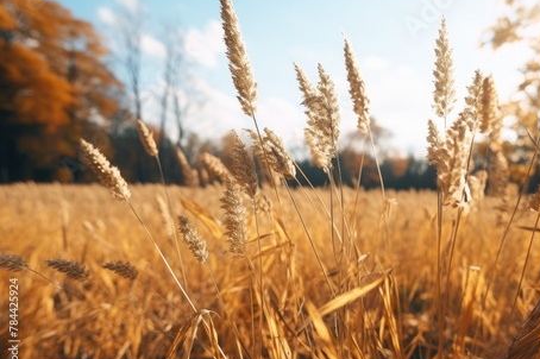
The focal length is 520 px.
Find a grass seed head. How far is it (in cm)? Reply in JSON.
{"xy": [105, 171], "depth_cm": 42.6}
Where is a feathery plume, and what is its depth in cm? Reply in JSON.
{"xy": [238, 57], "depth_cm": 41.0}
